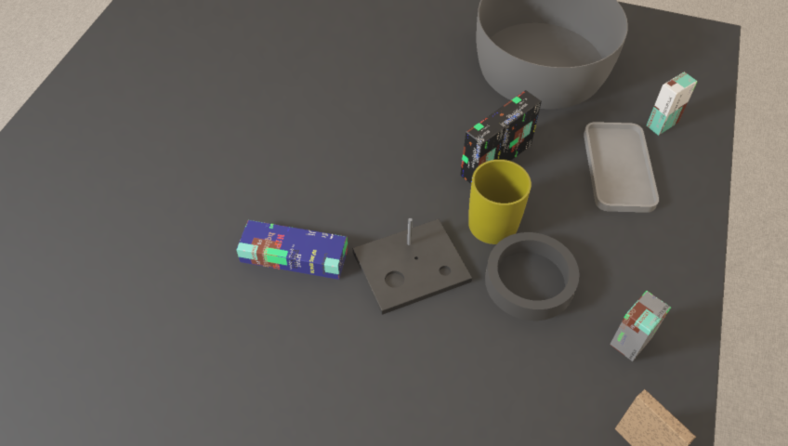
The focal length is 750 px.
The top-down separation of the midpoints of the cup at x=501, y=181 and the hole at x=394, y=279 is 13.9 centimeters.
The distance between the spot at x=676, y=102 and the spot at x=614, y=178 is 11.9 centimeters.
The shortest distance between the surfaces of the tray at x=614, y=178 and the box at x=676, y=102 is 1.7 centimeters.
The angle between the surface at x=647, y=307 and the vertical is 90°.
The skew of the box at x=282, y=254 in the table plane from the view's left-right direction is 11°.
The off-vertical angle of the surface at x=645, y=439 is 0°.
